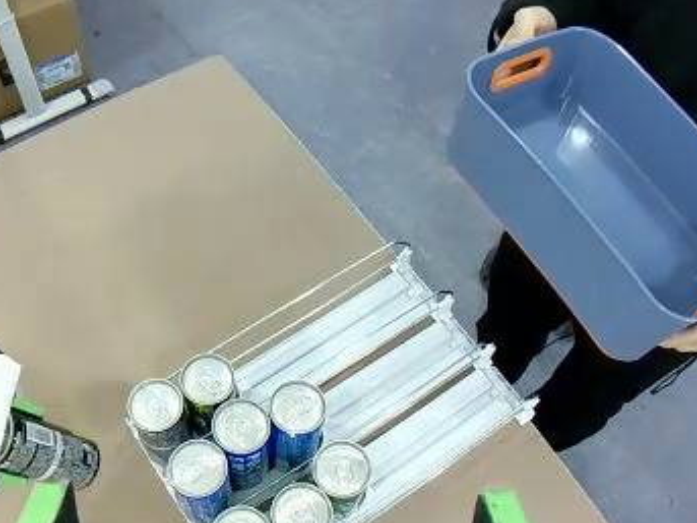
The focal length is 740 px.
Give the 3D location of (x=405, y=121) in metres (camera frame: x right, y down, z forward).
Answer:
(0.178, -0.429, 2.211)

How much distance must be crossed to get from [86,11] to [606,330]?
229.8cm

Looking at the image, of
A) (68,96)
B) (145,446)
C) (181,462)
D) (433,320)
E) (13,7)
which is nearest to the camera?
(181,462)

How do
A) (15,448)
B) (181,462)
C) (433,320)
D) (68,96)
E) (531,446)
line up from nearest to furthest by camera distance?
1. (15,448)
2. (181,462)
3. (531,446)
4. (433,320)
5. (68,96)

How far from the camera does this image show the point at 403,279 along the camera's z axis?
86.9cm

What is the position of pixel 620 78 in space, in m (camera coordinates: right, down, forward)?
(0.267, -0.178, 0.665)

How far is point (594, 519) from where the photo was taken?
745 mm

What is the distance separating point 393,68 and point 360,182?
48.1 centimetres

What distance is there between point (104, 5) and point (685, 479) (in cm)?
237.7

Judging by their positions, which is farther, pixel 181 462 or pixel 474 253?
pixel 474 253

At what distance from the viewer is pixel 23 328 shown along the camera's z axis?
0.795 m

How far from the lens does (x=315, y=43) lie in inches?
92.21

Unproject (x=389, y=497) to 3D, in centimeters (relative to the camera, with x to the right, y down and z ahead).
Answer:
(4.6, 24.4, 73.4)

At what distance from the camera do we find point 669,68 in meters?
0.692

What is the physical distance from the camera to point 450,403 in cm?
79.4

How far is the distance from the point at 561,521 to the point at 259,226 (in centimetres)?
49.9

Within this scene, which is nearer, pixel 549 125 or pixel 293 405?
pixel 293 405

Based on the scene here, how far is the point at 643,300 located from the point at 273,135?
0.592 meters

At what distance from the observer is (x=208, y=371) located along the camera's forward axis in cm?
66.1

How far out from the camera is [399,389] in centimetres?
79.9

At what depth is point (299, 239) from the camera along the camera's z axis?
89.4 centimetres

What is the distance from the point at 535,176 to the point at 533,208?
0.118 ft

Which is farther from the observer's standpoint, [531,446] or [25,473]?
[531,446]
